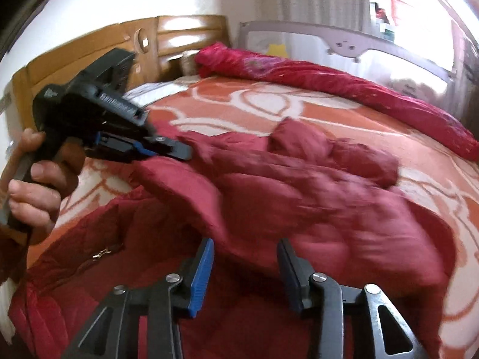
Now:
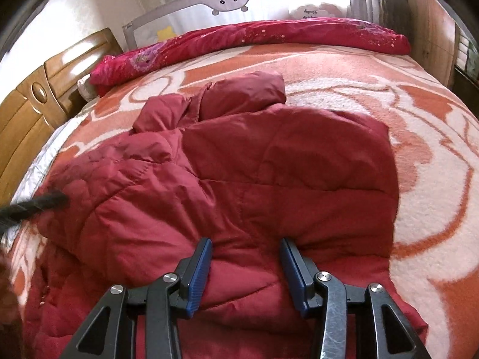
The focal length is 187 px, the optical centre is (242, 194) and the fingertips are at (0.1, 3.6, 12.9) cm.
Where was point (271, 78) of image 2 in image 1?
[395, 162]
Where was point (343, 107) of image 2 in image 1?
[427, 204]
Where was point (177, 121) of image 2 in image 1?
[323, 160]
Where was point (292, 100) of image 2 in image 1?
[398, 183]
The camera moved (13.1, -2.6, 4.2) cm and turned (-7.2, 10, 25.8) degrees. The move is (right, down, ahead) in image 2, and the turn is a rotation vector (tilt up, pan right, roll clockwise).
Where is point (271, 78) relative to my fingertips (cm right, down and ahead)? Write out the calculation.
In image 1: (395, 162)
Lens distortion: too large to triangulate
Depth by eye ≈ 22.8 cm
Right of the camera ≈ 4.1 cm
Down from the camera ≈ -16.6 cm
From the fingertips = (right, down, depth) − fingertips = (4.1, -16.6, 22.8) − (0.1, 3.6, 12.9) = (4.0, -20.2, 9.9) cm
Would closing now pinch that exact spot? no
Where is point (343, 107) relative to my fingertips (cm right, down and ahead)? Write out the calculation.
In image 1: (427, 204)
Lens distortion: too large to triangulate
Depth by eye ≈ 24.3 cm
Right of the camera ≈ 16.1 cm
Down from the camera ≈ -14.0 cm
From the fingertips = (right, down, depth) − fingertips = (16.1, -14.0, 24.3) − (0.1, 3.6, 12.9) = (16.0, -17.6, 11.4) cm
Would closing now pinch that exact spot? no
